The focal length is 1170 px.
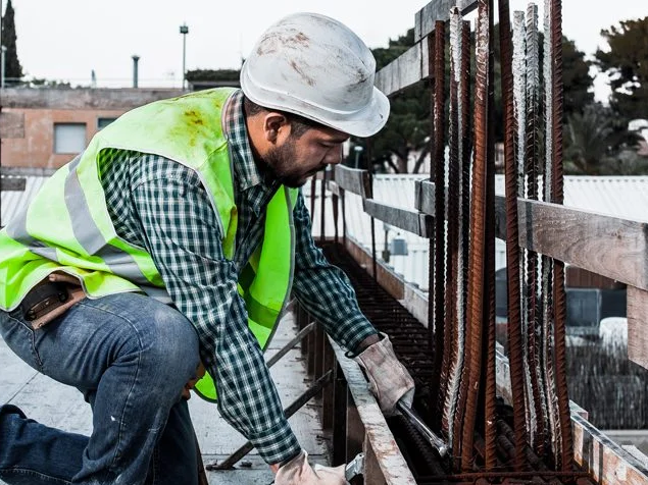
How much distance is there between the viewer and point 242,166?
9.50 feet

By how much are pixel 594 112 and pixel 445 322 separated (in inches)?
1943

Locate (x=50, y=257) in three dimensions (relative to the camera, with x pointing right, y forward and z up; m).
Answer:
(-0.71, 3.03, -0.04)

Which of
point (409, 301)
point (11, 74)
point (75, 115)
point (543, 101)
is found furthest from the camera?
point (11, 74)

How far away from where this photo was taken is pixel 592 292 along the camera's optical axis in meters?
21.2

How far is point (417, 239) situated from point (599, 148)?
29.2m

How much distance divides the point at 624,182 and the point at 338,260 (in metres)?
19.8

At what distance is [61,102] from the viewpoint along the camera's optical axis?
13.2 metres

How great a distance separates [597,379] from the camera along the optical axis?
43.1 feet

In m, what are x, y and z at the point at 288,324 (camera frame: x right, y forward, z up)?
(-0.25, 8.30, -0.58)

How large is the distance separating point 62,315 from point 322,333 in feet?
7.01

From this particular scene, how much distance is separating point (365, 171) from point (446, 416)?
12.0 feet

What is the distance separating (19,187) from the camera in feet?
42.5

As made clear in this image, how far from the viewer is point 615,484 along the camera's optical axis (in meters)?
2.81

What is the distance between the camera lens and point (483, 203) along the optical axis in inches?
116

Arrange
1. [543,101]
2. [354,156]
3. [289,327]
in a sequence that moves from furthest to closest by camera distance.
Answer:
[354,156]
[289,327]
[543,101]

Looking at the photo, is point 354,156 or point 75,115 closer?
point 354,156

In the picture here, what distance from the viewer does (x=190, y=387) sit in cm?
298

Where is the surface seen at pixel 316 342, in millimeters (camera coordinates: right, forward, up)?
(-33, 5441, -466)

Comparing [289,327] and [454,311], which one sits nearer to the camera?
[454,311]

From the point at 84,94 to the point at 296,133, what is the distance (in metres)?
10.3

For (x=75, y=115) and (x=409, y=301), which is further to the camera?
(x=75, y=115)

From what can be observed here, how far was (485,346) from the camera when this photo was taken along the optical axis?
3.02 meters
